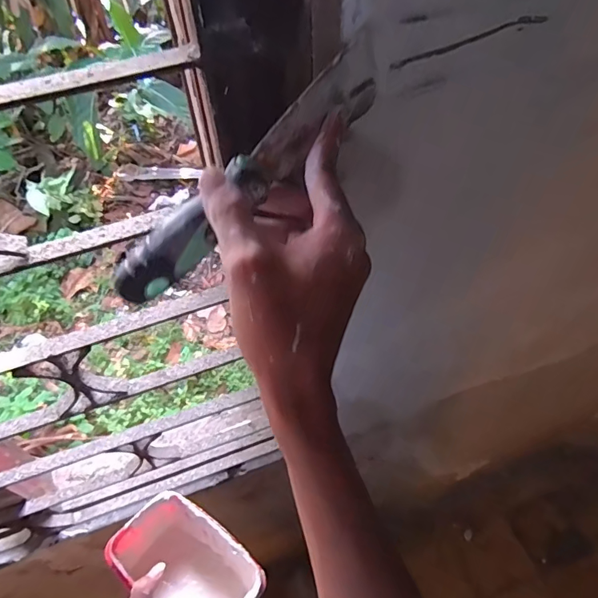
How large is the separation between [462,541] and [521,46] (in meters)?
1.542

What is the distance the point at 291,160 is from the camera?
289 millimetres

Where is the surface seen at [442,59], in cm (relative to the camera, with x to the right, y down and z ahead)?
(8.9, -14.6, 30.0)

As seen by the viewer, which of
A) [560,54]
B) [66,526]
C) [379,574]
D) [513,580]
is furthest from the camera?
[513,580]

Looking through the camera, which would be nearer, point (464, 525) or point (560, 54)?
point (560, 54)

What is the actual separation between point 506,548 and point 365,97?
5.318ft

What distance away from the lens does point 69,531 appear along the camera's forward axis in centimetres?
67.3

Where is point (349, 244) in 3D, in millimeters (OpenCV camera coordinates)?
(26, -26, 240)

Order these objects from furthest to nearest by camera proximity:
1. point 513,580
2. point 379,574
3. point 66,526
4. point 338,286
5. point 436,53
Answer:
point 513,580 → point 66,526 → point 436,53 → point 379,574 → point 338,286

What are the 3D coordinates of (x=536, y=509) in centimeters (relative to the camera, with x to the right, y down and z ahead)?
(79.9, 71.5, 145.6)

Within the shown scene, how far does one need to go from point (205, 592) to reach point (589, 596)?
4.793ft

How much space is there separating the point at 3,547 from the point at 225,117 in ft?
2.376

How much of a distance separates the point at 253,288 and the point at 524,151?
0.917 ft

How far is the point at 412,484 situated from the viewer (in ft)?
3.950

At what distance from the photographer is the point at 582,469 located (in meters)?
1.499

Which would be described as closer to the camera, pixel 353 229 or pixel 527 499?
pixel 353 229

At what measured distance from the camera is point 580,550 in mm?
1403

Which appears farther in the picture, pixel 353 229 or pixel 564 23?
pixel 564 23

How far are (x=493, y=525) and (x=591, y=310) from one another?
3.384 feet

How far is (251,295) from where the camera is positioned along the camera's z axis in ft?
0.753

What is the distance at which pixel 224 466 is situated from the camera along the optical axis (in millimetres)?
706

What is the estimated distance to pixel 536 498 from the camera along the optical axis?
57.75 inches

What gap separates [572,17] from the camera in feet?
1.025
